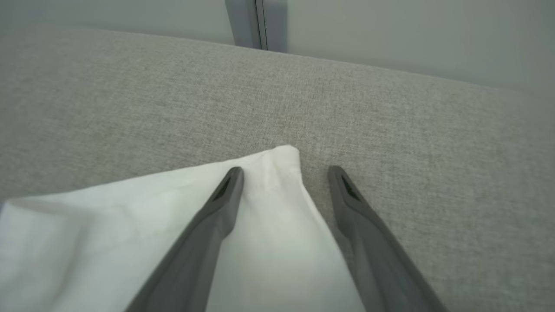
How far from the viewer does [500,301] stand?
81 mm

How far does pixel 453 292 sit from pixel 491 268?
2.1cm

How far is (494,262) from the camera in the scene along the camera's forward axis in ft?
0.284

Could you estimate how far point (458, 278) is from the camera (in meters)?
0.085

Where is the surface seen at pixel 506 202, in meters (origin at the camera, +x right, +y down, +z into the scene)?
(0.111, 0.023, 0.097)

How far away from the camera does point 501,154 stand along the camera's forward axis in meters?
0.107

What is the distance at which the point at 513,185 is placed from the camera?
101mm

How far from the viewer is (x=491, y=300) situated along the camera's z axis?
82 mm

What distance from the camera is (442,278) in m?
0.086

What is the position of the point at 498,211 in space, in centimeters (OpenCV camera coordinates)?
(10.5, 2.6, 9.4)

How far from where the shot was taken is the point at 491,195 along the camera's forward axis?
0.097m
